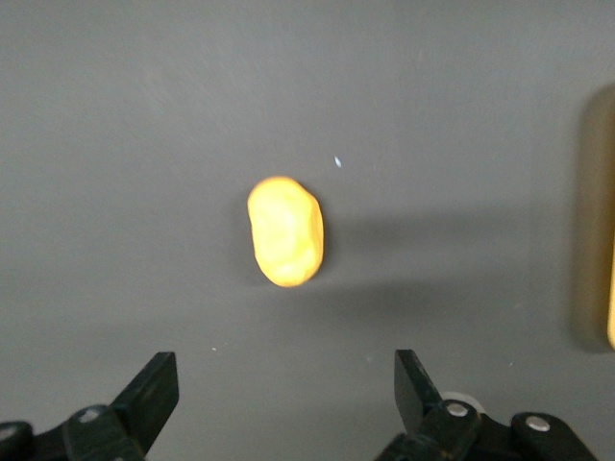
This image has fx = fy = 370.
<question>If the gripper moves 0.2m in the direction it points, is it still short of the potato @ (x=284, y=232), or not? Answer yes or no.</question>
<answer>no</answer>
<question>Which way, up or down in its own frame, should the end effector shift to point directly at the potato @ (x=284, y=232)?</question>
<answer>up</answer>
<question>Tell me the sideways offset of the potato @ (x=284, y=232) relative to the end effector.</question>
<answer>1.1cm to the left</answer>
